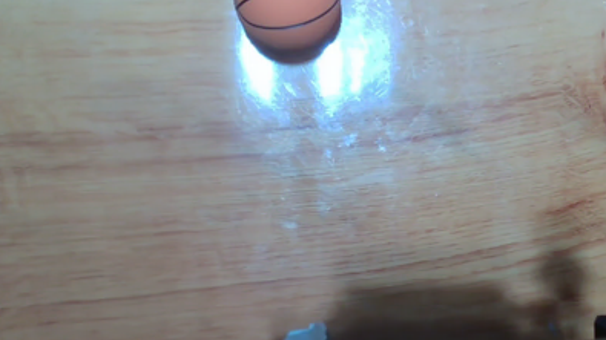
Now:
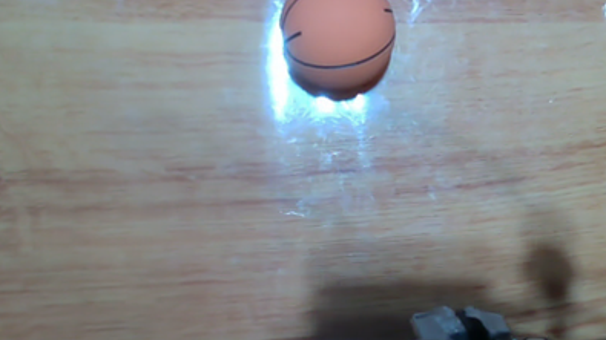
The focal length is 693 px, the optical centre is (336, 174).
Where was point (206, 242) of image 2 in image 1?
[176, 196]
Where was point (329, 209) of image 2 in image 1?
[288, 162]
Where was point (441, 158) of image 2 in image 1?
[390, 113]
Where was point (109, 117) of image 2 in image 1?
[84, 83]
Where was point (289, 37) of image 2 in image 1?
[240, 1]
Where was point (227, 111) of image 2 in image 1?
[192, 74]
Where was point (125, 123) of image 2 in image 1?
[99, 88]
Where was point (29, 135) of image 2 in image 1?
[12, 101]
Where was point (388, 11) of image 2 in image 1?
out of view
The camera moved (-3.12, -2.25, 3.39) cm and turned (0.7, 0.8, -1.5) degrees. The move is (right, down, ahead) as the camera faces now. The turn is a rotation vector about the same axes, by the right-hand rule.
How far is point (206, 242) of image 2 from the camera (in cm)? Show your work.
In image 1: (176, 196)
Lens distortion: small
Without the rotation = (176, 196) rotated by (-0.7, -0.8, 1.5) degrees = (165, 200)
Disparity in y = 200 - 242 = -42 px
Pixels from centre = 200 - 174 = 26 px
Depth = (focal length × move down - pixels from centre × move ahead) / disparity = (693 × (-2.25) - 26 × 3.39) / (-42) = (-1559.25 - 88.14) / (-42) = -1647.39 / (-42) = 39.2 cm
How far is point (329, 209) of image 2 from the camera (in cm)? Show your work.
In image 1: (288, 162)
Lens distortion: small
Without the rotation = (288, 162) rotated by (-0.7, -0.8, 1.5) degrees = (278, 169)
Disparity in x = 278 - 329 = -51 px
Pixels from centre = 278 - 336 = -58 px
Depth = (focal length × move right - pixels from centre × move ahead) / disparity = (693 × (-3.12) - (-58) × 3.39) / (-51) = (-2162.16 - (-196.62)) / (-51) = -1965.54 / (-51) = 38.5 cm
